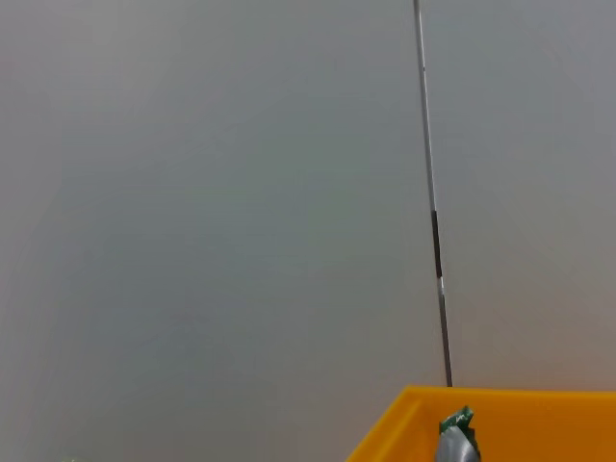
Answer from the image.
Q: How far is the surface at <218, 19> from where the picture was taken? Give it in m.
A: 0.394 meters
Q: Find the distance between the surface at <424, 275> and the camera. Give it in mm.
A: 362 millimeters
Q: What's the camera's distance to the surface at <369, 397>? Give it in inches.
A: 14.9 inches
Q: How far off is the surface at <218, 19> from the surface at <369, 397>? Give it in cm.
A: 26.9 centimeters
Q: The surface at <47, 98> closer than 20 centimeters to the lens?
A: no
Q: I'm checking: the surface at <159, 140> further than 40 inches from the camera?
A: no
